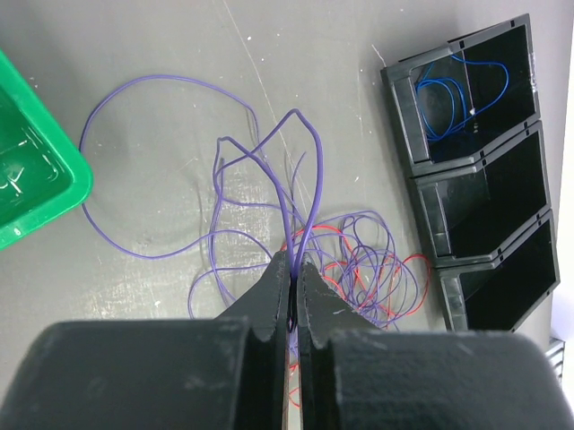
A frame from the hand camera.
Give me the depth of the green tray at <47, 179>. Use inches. 10 in, roughly.
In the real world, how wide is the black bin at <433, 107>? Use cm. 12 cm
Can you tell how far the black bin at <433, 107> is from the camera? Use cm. I'd say 43 cm.
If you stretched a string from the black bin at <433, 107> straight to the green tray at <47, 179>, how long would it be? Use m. I get 0.41 m.
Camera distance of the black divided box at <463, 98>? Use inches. Roughly 18 in from the viewpoint.
